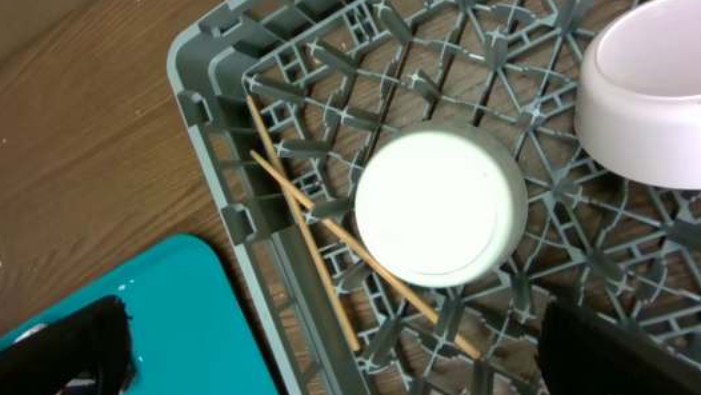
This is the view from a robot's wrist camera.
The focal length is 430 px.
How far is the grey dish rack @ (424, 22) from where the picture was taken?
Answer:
About 14.1 in.
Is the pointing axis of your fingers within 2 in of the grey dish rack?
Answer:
No.
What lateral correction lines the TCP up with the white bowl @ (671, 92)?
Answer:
6.4 in right.
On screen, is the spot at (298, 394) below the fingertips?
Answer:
Yes.
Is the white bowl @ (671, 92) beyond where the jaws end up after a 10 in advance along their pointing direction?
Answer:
No.
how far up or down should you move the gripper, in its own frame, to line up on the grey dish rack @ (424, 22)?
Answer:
1.1 in up.
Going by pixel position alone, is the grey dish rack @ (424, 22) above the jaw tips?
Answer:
Yes.
